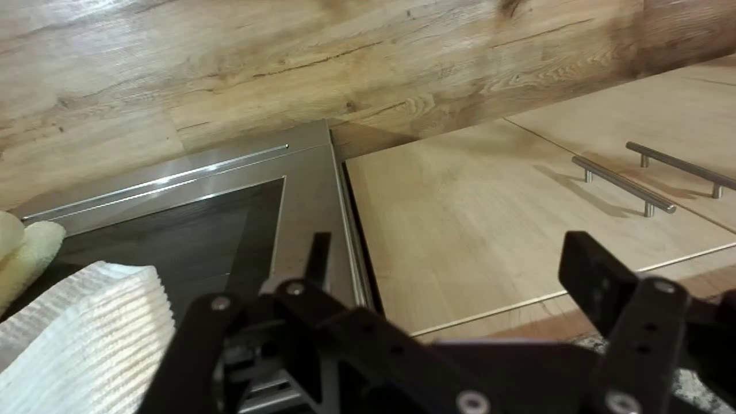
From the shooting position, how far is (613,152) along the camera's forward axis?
0.704 meters

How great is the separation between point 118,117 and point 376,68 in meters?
0.625

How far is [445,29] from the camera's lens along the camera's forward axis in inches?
38.76

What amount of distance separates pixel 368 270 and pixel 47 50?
0.905m

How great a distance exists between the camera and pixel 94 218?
31.98 inches

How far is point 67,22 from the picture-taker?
0.906m

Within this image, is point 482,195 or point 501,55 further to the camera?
point 501,55

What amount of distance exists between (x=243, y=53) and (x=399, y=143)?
0.427 metres

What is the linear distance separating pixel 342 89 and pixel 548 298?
748 mm

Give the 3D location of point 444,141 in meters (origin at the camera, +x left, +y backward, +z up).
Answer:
(-0.168, -0.966, 0.152)

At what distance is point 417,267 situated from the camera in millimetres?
526

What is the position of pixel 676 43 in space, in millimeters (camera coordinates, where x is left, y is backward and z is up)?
(-761, -1052, 410)

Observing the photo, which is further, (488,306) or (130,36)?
(130,36)

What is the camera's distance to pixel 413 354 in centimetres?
8.3

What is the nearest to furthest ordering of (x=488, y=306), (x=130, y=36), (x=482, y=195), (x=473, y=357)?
(x=473, y=357) < (x=488, y=306) < (x=482, y=195) < (x=130, y=36)

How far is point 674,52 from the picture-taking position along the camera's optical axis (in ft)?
3.479

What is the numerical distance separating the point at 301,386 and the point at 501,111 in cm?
106.6

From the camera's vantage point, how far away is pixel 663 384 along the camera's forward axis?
7.2 cm

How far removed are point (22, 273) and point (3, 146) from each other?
69.0 cm

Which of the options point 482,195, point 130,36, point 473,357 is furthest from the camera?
point 130,36

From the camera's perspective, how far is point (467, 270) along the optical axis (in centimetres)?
49.8

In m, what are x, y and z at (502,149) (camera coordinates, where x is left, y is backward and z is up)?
(-0.260, -0.835, 0.116)
